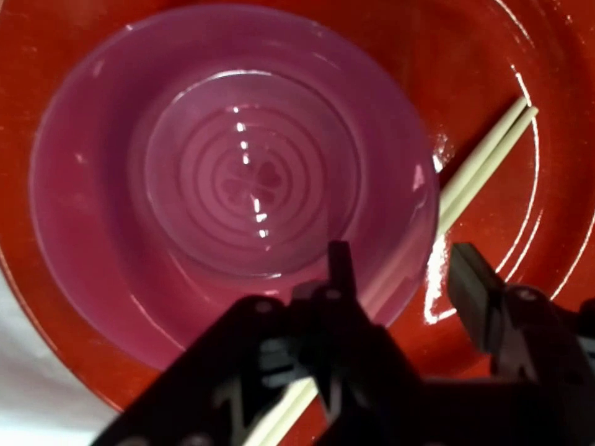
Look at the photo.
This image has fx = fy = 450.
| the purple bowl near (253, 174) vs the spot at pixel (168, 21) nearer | the spot at pixel (168, 21) |
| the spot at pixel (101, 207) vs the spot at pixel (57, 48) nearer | the spot at pixel (57, 48) |
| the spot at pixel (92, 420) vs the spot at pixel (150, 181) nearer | the spot at pixel (150, 181) |
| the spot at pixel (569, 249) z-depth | 17 centimetres |
